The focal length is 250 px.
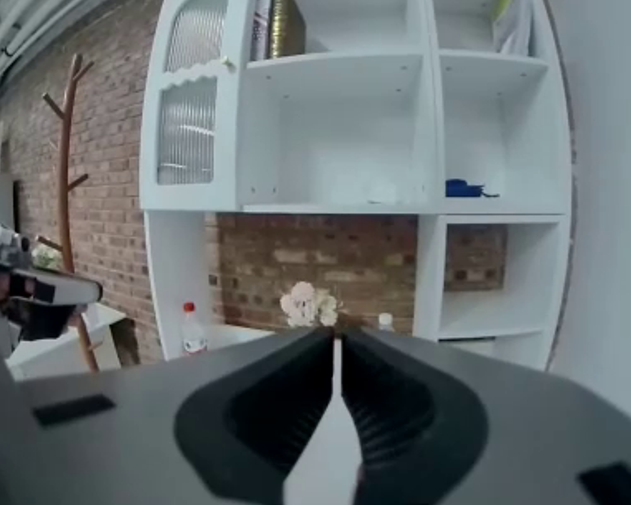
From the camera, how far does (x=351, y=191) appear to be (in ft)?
2.26

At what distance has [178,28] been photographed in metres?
0.46

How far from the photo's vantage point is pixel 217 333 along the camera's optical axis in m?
0.91

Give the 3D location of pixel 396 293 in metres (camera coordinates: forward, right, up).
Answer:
(0.800, 0.262, -0.140)

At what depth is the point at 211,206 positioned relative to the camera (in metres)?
0.52

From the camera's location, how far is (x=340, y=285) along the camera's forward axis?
33.01 inches

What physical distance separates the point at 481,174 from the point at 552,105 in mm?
278

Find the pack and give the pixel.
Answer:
(381, 199)

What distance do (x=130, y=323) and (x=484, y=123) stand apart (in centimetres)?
172.8

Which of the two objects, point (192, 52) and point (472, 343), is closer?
point (192, 52)

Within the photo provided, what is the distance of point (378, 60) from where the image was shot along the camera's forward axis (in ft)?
1.33

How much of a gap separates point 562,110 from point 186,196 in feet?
2.78

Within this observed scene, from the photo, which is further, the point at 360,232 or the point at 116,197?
the point at 116,197

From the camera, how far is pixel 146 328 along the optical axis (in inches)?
44.40

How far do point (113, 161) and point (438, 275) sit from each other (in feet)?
4.58

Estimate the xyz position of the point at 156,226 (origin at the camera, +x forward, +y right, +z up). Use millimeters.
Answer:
(617, -427, 58)

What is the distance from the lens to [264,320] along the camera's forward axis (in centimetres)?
94.1

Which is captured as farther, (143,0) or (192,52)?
(143,0)
